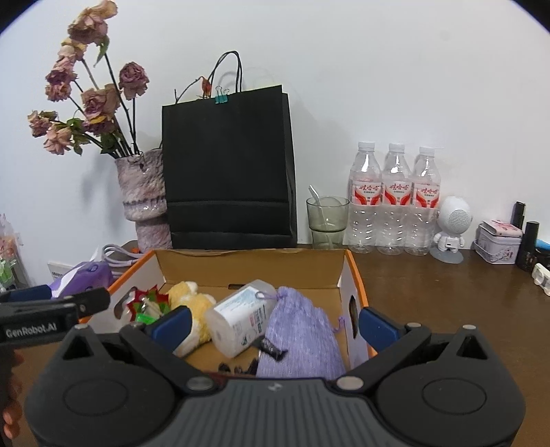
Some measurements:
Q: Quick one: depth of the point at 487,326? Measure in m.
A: around 0.267 meters
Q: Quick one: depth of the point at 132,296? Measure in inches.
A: around 12.2 inches
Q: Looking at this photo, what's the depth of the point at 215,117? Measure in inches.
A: around 15.9 inches
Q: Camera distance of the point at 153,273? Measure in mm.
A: around 398 millimeters
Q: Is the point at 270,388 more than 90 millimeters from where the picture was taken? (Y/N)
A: N
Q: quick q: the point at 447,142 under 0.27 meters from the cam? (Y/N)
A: N
